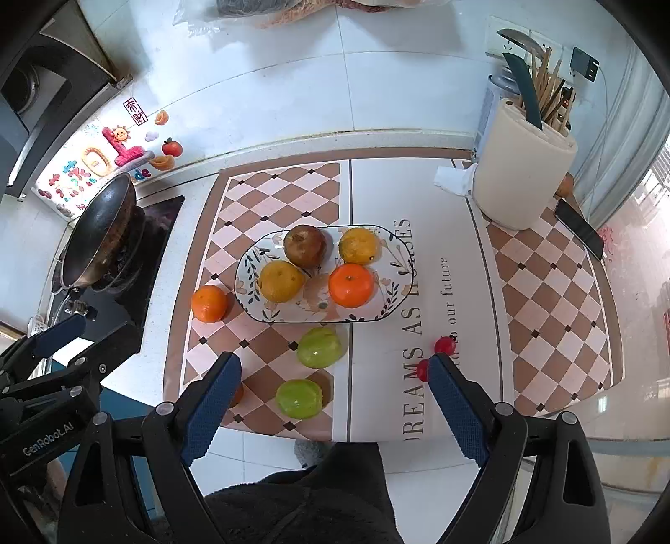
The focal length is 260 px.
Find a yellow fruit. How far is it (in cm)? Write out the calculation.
Position in the image: (359, 244)
Edge pixels: (339, 242), (379, 248)
Apparent size = √((379 - 339)² + (248 - 242)²) = 40 px
Actual size ≈ 5.8 cm
Depth = focal length · actual size / apparent size = 260 · 5.8 / 40 = 37.7 cm
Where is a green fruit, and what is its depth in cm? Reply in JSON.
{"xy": [298, 399], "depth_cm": 29.9}
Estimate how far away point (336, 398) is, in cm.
33.6
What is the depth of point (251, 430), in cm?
33.1
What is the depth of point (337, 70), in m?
0.356
